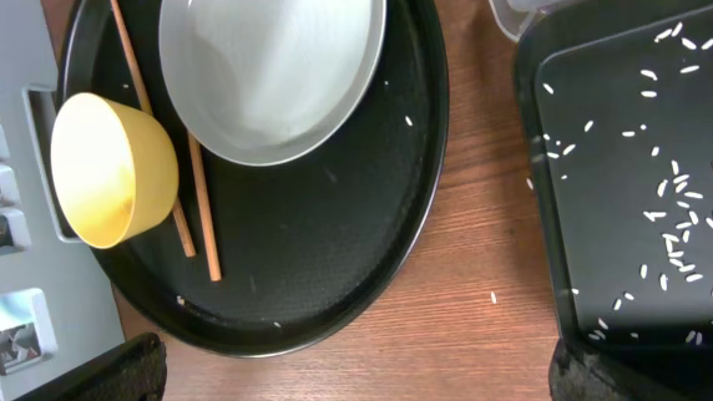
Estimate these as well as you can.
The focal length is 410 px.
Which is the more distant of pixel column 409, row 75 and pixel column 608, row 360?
pixel column 409, row 75
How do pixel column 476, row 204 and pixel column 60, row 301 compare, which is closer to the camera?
pixel column 476, row 204
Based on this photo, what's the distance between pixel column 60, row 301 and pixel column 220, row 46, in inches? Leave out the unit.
10.5
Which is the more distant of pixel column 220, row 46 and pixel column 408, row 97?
pixel column 220, row 46
